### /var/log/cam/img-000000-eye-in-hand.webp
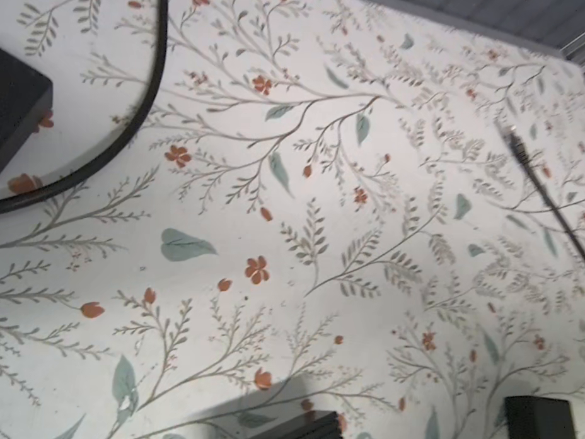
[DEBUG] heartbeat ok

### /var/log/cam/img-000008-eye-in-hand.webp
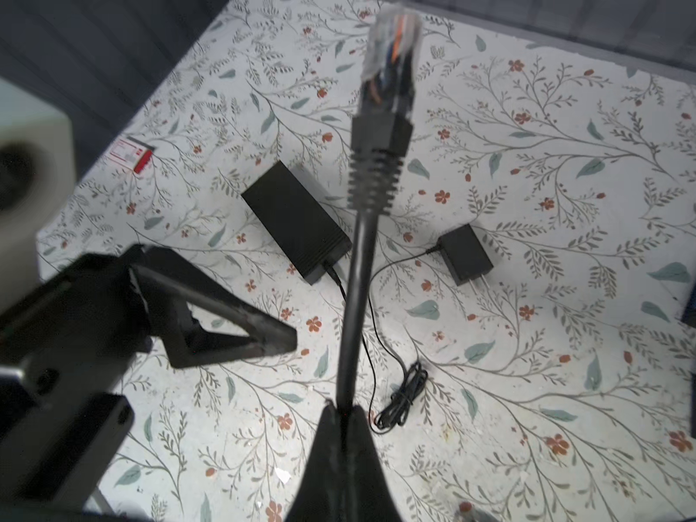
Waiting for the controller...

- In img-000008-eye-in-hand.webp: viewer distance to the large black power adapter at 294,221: 33.9 centimeters
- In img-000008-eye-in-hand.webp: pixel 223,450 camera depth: 31.0 centimeters
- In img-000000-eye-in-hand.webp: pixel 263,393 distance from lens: 24.0 centimeters
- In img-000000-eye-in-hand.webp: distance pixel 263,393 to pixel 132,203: 12.4 centimeters
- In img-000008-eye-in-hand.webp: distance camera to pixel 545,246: 30.5 centimeters
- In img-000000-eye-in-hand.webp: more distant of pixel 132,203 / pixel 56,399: pixel 132,203
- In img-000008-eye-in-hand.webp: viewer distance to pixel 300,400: 30.9 centimeters
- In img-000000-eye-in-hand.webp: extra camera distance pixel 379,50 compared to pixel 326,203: 9.4 centimeters
